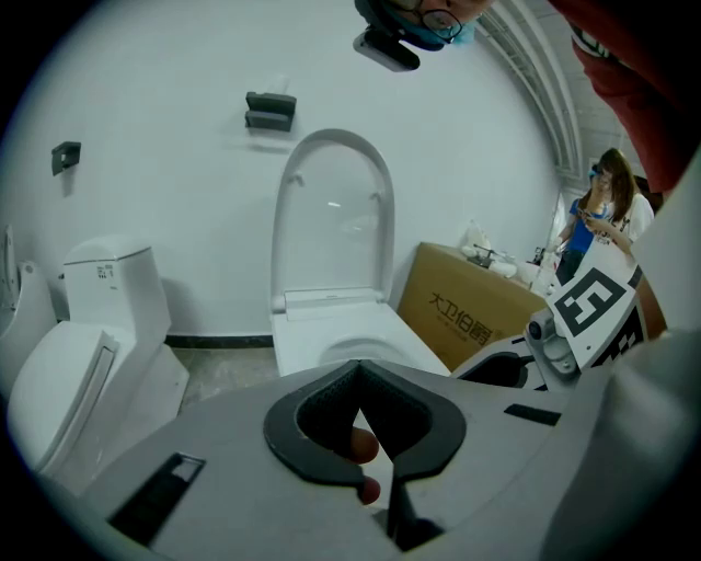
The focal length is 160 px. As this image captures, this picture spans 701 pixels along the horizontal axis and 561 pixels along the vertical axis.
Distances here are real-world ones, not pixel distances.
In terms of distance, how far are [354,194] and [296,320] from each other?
1.314ft

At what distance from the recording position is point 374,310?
20.59 inches

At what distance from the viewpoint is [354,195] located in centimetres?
47.5

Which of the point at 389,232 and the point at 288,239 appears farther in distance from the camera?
the point at 389,232

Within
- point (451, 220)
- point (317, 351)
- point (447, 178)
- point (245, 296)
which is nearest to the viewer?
point (317, 351)

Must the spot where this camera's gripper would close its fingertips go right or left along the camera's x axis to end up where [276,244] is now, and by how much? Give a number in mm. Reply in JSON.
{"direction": "left", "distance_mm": 208}

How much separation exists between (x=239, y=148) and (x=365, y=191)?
480 millimetres

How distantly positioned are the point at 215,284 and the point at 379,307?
667 millimetres

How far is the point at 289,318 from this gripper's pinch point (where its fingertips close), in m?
0.34

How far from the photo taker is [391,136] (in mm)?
592

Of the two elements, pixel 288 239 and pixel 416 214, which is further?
pixel 416 214

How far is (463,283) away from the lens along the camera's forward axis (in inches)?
25.02

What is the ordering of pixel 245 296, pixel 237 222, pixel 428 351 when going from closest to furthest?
pixel 428 351 → pixel 237 222 → pixel 245 296

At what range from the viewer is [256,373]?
0.62 meters

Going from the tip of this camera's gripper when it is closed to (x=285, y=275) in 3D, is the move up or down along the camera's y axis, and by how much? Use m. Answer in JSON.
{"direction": "up", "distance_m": 0.065}

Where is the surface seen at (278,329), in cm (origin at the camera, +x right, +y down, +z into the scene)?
(-18.0, 11.6, 36.0)

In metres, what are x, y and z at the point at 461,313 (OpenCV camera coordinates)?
(0.458, 0.147, 0.636)

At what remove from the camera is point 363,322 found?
1.524 feet

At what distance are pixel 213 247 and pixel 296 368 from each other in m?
0.57

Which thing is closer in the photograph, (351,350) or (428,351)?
(428,351)

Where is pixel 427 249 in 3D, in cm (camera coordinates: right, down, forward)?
(37.9, -16.0, 82.0)

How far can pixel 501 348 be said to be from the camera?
0.14m

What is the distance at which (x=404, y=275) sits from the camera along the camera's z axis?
92.7 centimetres

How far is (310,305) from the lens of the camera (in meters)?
0.45

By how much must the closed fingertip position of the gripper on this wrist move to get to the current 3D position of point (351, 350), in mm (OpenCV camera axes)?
(-20, 156, 360)

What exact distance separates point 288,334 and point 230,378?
0.53m

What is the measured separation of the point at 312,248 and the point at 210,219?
1.417 feet
